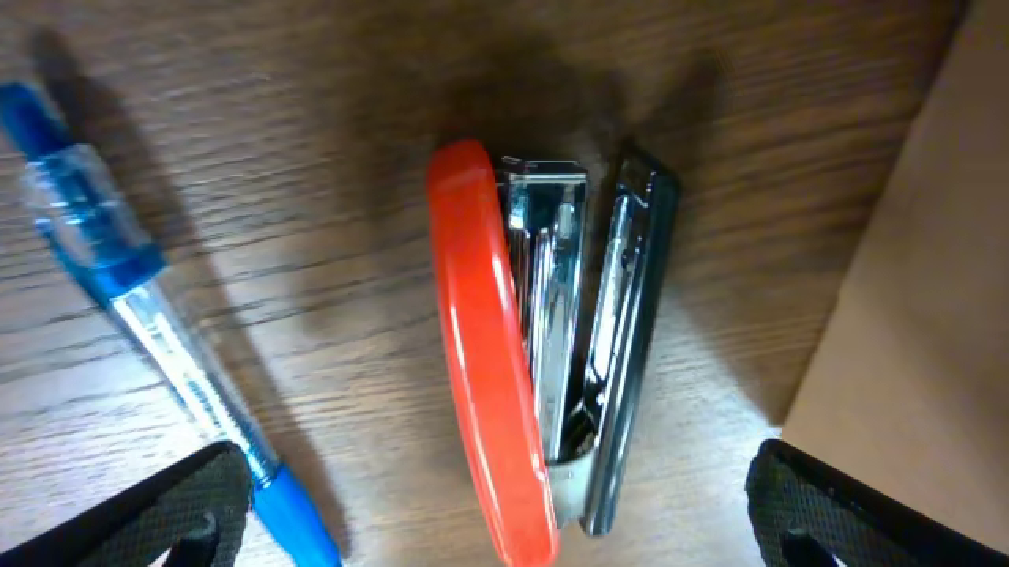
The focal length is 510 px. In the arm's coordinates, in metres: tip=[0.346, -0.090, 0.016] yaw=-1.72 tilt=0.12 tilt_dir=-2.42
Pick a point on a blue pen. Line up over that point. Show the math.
Blue pen: pixel (111, 257)
Going straight down, the gripper lands at: (496, 427)
Gap right in the picture ≈ -0.065 m
Gap up in the picture ≈ 0.036 m
Picture right, in the arm's axes = (cos(yaw), sin(yaw)) = (cos(-1.72), sin(-1.72)) = (-0.149, -0.989)
Picture up, in the arm's axes = (-sin(yaw), cos(yaw)) = (0.989, -0.149)
Move = gap right × picture right + gap up × picture up = -0.065 × (-0.149, -0.989) + 0.036 × (0.989, -0.149) = (0.045, 0.059) m
Target = tip + move = (0.346, -0.090) + (0.045, 0.059) = (0.391, -0.031) m
Length of the move = √(0.045² + 0.059²) = 0.074 m
Lined up before the move (within 0.02 m)? 0.074 ≥ 0.02, so no
